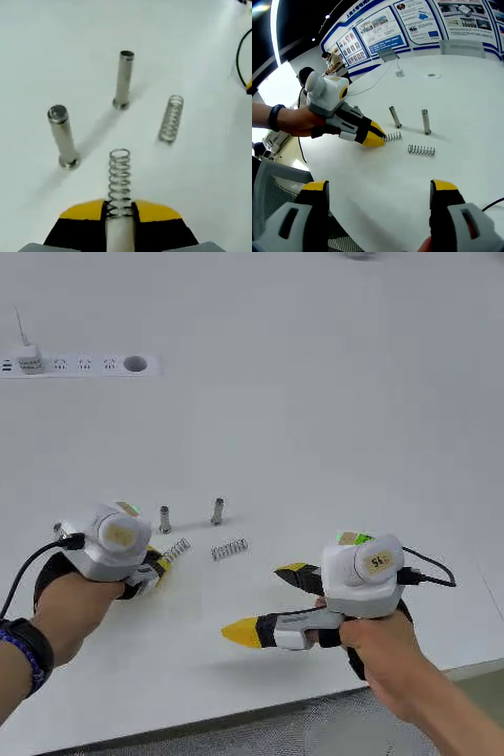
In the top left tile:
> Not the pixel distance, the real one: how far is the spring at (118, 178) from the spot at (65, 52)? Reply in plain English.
Approximately 18.3 centimeters.
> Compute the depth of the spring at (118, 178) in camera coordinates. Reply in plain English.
It's about 13.7 centimeters away.
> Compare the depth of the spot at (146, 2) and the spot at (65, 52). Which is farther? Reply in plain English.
The more distant is the spot at (146, 2).
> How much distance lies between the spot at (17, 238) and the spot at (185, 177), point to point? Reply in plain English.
Approximately 13.4 centimeters.
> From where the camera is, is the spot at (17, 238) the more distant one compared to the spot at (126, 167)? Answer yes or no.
No
